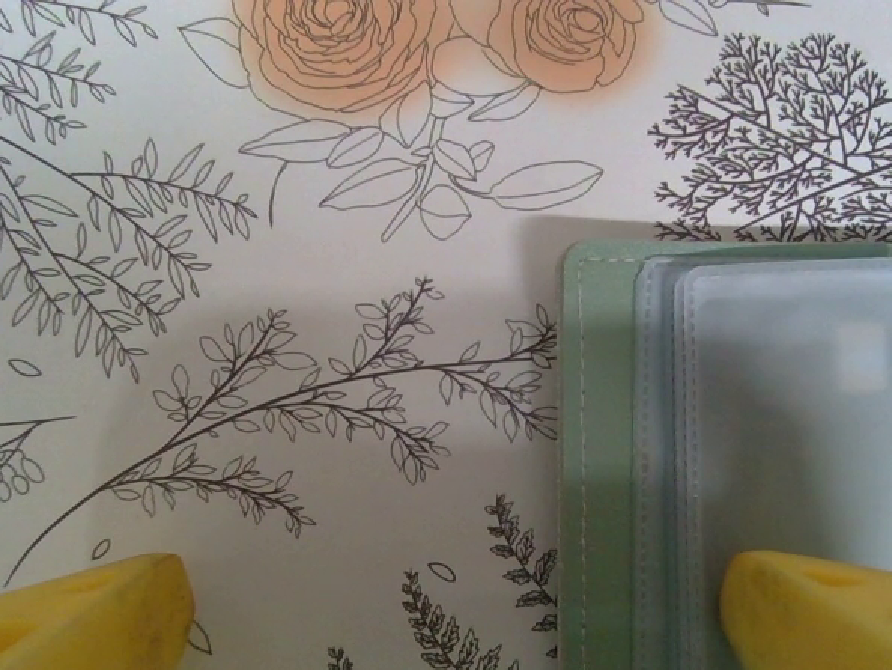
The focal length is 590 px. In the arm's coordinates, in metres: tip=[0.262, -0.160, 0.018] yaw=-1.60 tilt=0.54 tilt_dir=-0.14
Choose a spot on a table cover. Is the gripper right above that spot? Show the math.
Table cover: at (285, 226)
Going straight down, the gripper lands at: (476, 565)
Error right in the image ≈ -0.033 m
Error up in the image ≈ 0.059 m
Image right, in the arm's axes = (cos(yaw), sin(yaw)) = (cos(-1.60), sin(-1.60)) = (-0.029, -1.000)
Image up, in the arm's axes = (-sin(yaw), cos(yaw)) = (1.000, -0.029)
Move = error right × image right + error up × image up = -0.033 × (-0.029, -1.000) + 0.059 × (1.000, -0.029) = (0.060, 0.031) m
Target = tip + move = (0.262, -0.160) + (0.060, 0.031) = (0.322, -0.129) m
Length of the move = √(0.060² + 0.031²) = 0.068 m
Lined up (within 0.02 m)? 0.068 ≥ 0.02, so no
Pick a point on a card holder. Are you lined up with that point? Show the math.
Card holder: at (597, 499)
Going straight down, the gripper lands at: (476, 565)
Error right in the image ≈ 0.021 m
Error up in the image ≈ 0.011 m
Image right, in the arm's axes = (cos(yaw), sin(yaw)) = (cos(-1.60), sin(-1.60)) = (-0.029, -1.000)
Image up, in the arm's axes = (-sin(yaw), cos(yaw)) = (1.000, -0.029)
Move = error right × image right + error up × image up = 0.021 × (-0.029, -1.000) + 0.011 × (1.000, -0.029) = (0.010, -0.021) m
Target = tip + move = (0.262, -0.160) + (0.010, -0.021) = (0.272, -0.181) m
Length of the move = √(0.010² + (-0.021)²) = 0.023 m
Lined up (within 0.02 m)? 0.023 ≥ 0.02, so no
